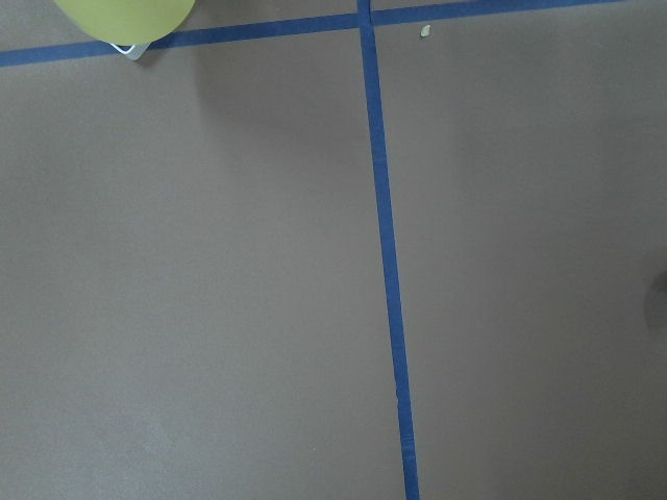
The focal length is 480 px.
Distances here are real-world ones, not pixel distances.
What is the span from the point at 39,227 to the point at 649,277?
0.43m

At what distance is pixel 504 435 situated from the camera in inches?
13.92

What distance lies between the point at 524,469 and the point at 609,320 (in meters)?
0.12

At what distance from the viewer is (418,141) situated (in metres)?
0.33

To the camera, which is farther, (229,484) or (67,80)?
(229,484)

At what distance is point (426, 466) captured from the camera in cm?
35.5

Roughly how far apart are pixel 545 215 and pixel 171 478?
1.078 ft

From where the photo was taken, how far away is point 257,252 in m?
0.34

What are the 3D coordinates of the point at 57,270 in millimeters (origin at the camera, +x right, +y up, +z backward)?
(-193, -12, -338)

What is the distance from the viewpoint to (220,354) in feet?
1.13

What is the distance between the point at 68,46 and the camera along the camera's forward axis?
324mm

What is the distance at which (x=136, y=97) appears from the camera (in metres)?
0.33

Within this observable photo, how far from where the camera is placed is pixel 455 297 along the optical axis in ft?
1.13

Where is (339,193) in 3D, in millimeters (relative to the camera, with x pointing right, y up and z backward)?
(4, 41, -335)

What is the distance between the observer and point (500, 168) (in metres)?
0.34

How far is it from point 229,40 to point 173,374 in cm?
23.5

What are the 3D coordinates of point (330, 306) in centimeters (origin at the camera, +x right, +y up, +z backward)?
(-0.2, -3.8, -34.3)

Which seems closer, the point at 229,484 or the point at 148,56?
the point at 148,56

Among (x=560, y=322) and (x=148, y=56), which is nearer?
(x=148, y=56)

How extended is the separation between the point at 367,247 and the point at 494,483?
19.9cm

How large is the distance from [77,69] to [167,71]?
60 mm
